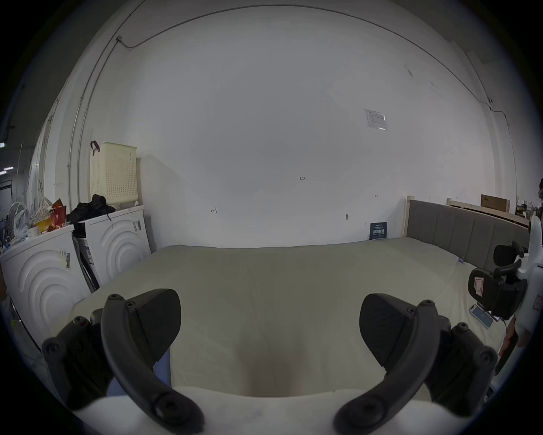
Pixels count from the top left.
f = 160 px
Distance of point column 258, row 236 from the lens?
1.144 m
What's the z-distance of point column 287, row 351 from the camera?
0.316 m
Which is further into the scene, point column 267, row 303 or point column 379, row 125?
point column 379, row 125
Looking at this photo, what's the depth of point column 265, row 184?
1.082 m
Which is farther from the spot the photo was taken from, point column 269, row 89 or point column 316, row 326?
point column 269, row 89
Estimate the distance that separates point column 267, row 303 and point column 316, row 326.
0.193 m
